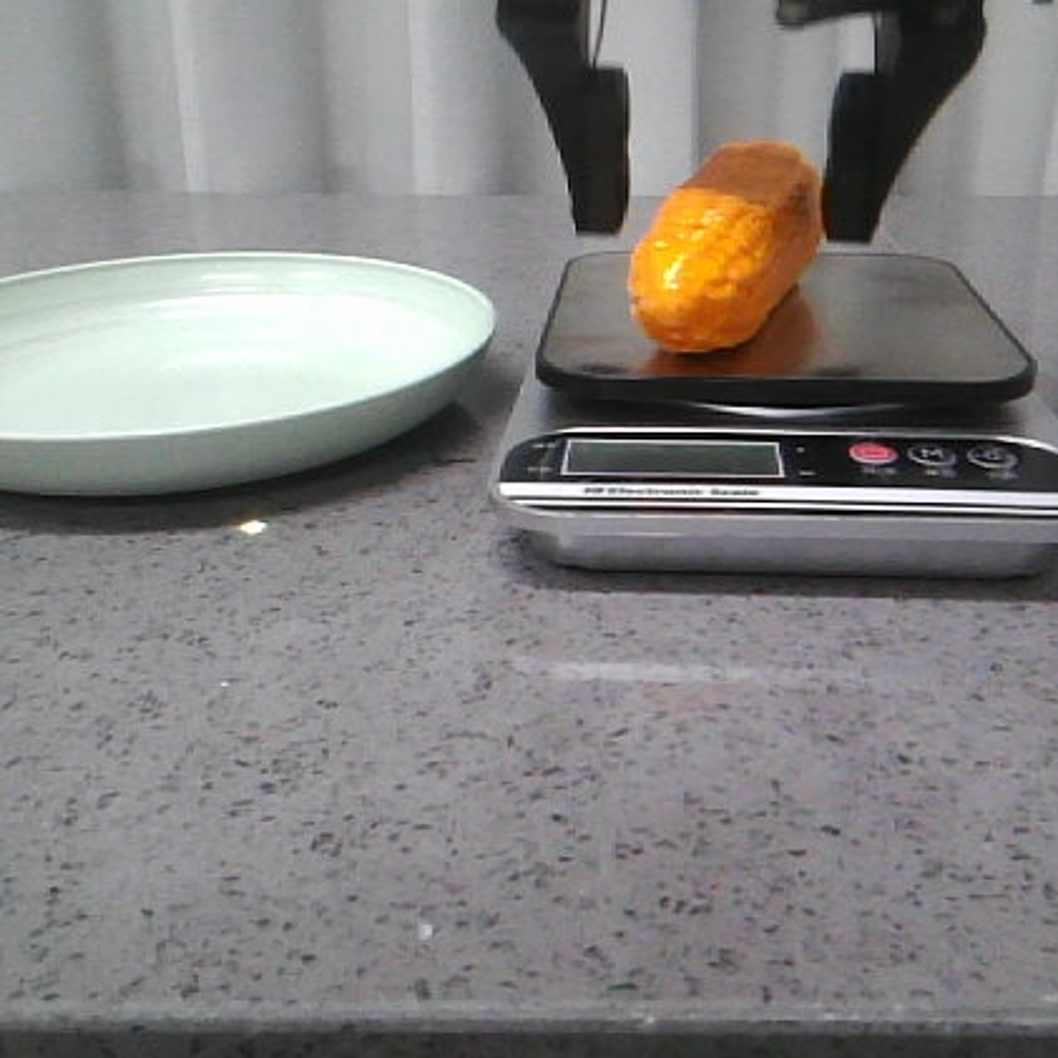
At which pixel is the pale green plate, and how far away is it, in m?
(26, 383), 0.425 m
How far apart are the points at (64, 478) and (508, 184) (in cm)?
55.3
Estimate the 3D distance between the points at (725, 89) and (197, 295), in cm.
45.1
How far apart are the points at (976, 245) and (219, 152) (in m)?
0.50
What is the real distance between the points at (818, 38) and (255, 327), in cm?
46.6
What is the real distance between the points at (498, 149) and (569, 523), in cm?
57.2
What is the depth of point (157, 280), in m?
0.47
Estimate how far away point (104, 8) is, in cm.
79.8
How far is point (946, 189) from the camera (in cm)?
82.0
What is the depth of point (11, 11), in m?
0.74
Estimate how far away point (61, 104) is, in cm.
77.0
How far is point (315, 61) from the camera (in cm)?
80.0
